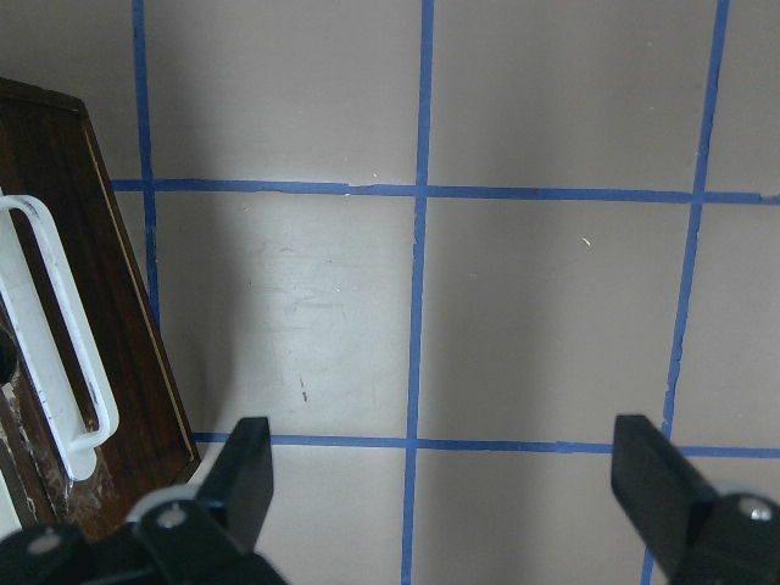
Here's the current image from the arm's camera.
the handle at [77, 444] left or right of hand ... left
Aim at the handle at [77, 444] image vertical direction ... down
